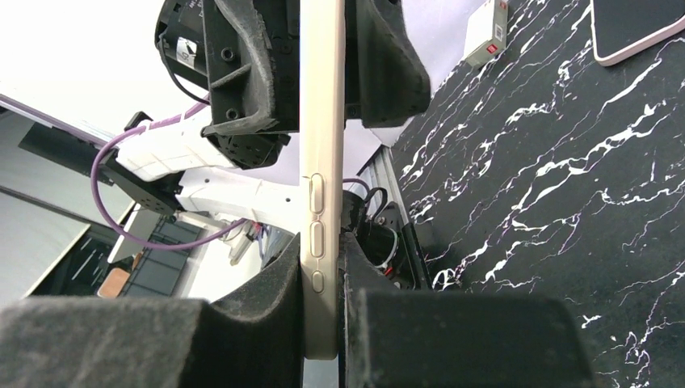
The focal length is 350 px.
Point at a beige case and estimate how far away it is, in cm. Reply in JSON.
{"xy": [320, 283], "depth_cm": 10.4}
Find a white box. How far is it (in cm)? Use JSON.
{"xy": [486, 28], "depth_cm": 53.8}
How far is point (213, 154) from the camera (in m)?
0.375
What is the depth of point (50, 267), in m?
2.546
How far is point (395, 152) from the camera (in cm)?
70.3
